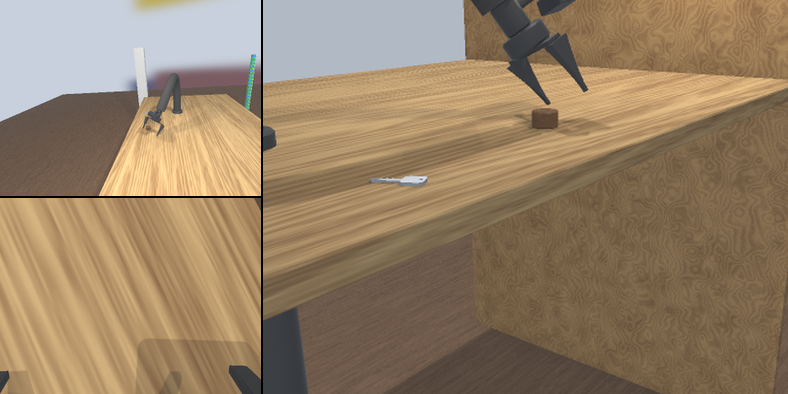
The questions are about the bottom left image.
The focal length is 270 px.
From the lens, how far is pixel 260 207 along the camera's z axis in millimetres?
1451

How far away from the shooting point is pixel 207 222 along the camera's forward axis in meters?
0.20

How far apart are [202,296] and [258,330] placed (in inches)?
1.96

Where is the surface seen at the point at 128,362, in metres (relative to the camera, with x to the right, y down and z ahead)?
(-0.001, 0.039, 0.158)

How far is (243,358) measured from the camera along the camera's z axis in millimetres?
186

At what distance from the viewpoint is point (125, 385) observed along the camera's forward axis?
0.15 m

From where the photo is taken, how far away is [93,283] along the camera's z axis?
15.9 centimetres

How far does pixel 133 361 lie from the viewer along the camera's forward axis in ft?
0.52

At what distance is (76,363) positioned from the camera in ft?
0.49

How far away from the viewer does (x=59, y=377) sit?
0.14 meters

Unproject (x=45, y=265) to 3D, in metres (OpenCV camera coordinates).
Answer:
(-0.049, -0.017, 0.151)

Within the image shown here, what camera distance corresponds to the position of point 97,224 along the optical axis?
0.17 metres

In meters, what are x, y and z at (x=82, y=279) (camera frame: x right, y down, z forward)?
(-0.029, -0.010, 0.157)
